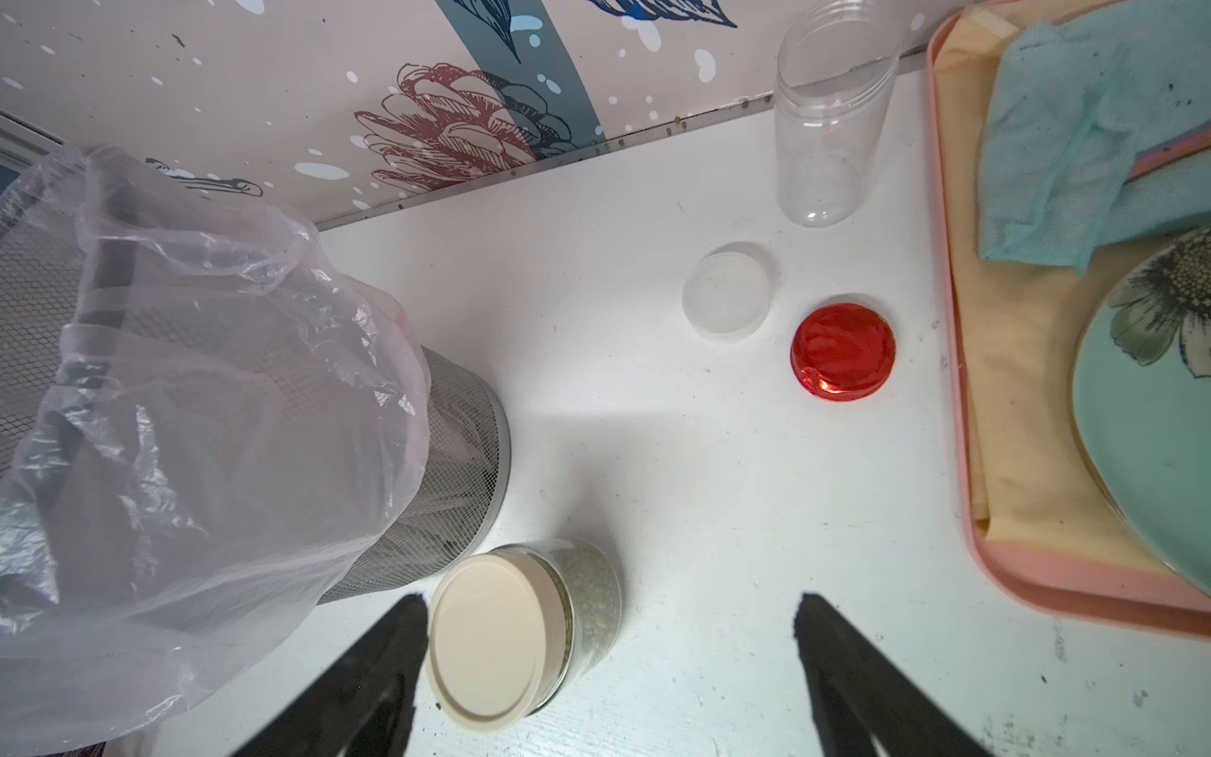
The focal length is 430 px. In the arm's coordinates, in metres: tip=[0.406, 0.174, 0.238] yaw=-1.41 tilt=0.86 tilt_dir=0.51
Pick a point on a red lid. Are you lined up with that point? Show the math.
Red lid: pixel (844, 351)
Where the gripper would land, going straight down: (730, 559)
Gap right in the image ≈ 0.087 m
Gap up in the image ≈ 0.127 m
Image right, in the arm's axes = (cos(yaw), sin(yaw)) = (cos(-1.41), sin(-1.41)) = (0.160, -0.987)
Image up, in the arm's axes = (-sin(yaw), cos(yaw)) = (0.987, 0.160)
Move = gap right × image right + gap up × image up = 0.087 × (0.160, -0.987) + 0.127 × (0.987, 0.160) = (0.139, -0.066) m
New position = tip + move = (0.406, 0.174) + (0.139, -0.066) = (0.545, 0.108) m
Distance to move = √(0.139² + (-0.066)²) = 0.154 m
Lined up (within 0.02 m)? 0.154 ≥ 0.02, so no
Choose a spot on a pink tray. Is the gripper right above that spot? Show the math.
Pink tray: pixel (957, 393)
Where the gripper would land, going straight down: (730, 559)
Gap right in the image ≈ 0.144 m
Gap up in the image ≈ 0.093 m
Image right, in the arm's axes = (cos(yaw), sin(yaw)) = (cos(-1.41), sin(-1.41)) = (0.160, -0.987)
Image up, in the arm's axes = (-sin(yaw), cos(yaw)) = (0.987, 0.160)
Move = gap right × image right + gap up × image up = 0.144 × (0.160, -0.987) + 0.093 × (0.987, 0.160) = (0.115, -0.127) m
New position = tip + move = (0.406, 0.174) + (0.115, -0.127) = (0.521, 0.047) m
Distance to move = √(0.115² + (-0.127)²) = 0.171 m
Lined up (within 0.02 m)? 0.171 ≥ 0.02, so no
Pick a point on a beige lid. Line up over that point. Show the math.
Beige lid: pixel (497, 636)
Where the gripper would land, going straight down: (730, 559)
Gap right in the image ≈ -0.109 m
Gap up in the image ≈ -0.033 m
Image right, in the arm's axes = (cos(yaw), sin(yaw)) = (cos(-1.41), sin(-1.41)) = (0.160, -0.987)
Image up, in the arm's axes = (-sin(yaw), cos(yaw)) = (0.987, 0.160)
Move = gap right × image right + gap up × image up = -0.109 × (0.160, -0.987) + (-0.033) × (0.987, 0.160) = (-0.050, 0.102) m
New position = tip + move = (0.406, 0.174) + (-0.050, 0.102) = (0.356, 0.276) m
Distance to move = √((-0.050)² + 0.102²) = 0.114 m
Lined up before moving (within 0.02 m)? 0.114 ≥ 0.02, so no
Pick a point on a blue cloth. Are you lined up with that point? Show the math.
Blue cloth: pixel (1081, 132)
Where the gripper would land, going straight down: (730, 559)
Gap right in the image ≈ 0.232 m
Gap up in the image ≈ 0.236 m
Image right, in the arm's axes = (cos(yaw), sin(yaw)) = (cos(-1.41), sin(-1.41)) = (0.160, -0.987)
Image up, in the arm's axes = (-sin(yaw), cos(yaw)) = (0.987, 0.160)
Move = gap right × image right + gap up × image up = 0.232 × (0.160, -0.987) + 0.236 × (0.987, 0.160) = (0.270, -0.191) m
New position = tip + move = (0.406, 0.174) + (0.270, -0.191) = (0.676, -0.017) m
Distance to move = √(0.270² + (-0.191)²) = 0.331 m
Lined up (within 0.02 m)? 0.331 ≥ 0.02, so no
